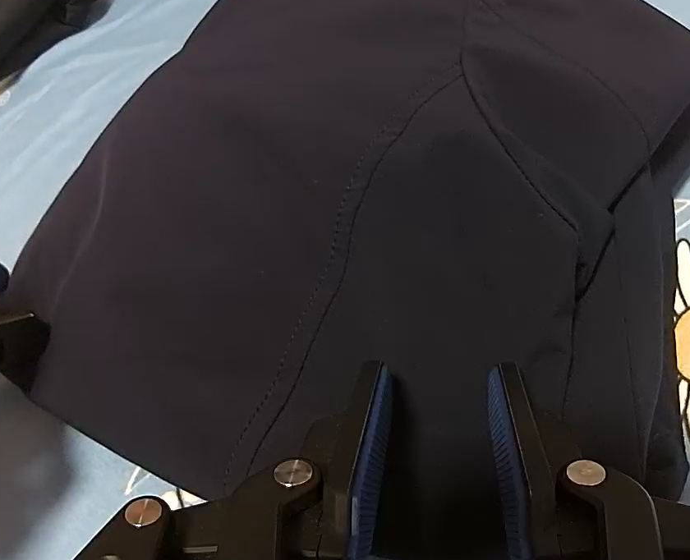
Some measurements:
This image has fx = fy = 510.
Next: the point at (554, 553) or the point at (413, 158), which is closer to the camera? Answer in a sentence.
Between the point at (554, 553) and the point at (413, 158), the one closer to the camera is the point at (554, 553).

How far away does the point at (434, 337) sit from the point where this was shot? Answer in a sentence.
The depth of the point at (434, 337) is 5.0 in.

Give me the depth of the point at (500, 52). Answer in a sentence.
The point at (500, 52) lies at roughly 6.9 in from the camera.

